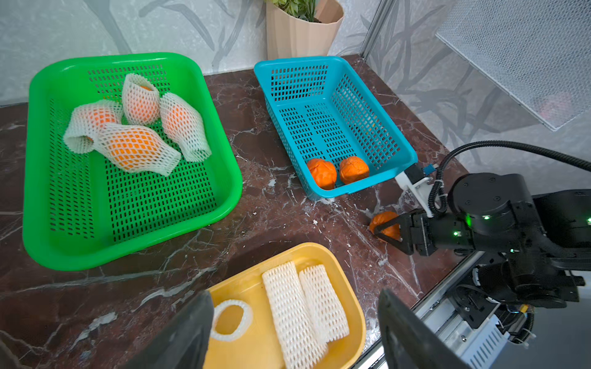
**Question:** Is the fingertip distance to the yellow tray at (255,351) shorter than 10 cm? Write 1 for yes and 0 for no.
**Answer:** 0

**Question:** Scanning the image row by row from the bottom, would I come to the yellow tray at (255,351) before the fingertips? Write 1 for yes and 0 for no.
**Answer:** 1.

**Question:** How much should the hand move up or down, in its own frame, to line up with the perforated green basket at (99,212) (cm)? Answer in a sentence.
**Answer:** Move the gripper 11.1 cm down.

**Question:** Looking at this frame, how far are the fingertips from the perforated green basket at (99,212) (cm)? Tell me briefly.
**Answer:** 42.0 cm.

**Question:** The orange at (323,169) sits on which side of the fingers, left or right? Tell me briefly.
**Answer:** From what I can see, right.

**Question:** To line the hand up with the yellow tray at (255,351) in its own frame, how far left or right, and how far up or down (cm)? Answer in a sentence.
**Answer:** It's 5.8 cm left and 26.4 cm down in the gripper's frame.

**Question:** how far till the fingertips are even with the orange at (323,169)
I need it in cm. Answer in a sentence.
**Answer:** I'd say 31.7 cm.

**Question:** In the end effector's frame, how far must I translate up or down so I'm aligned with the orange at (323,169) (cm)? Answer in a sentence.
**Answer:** For the arm to point straight at the orange at (323,169), its up/down shift in the end effector's frame is 7.5 cm down.

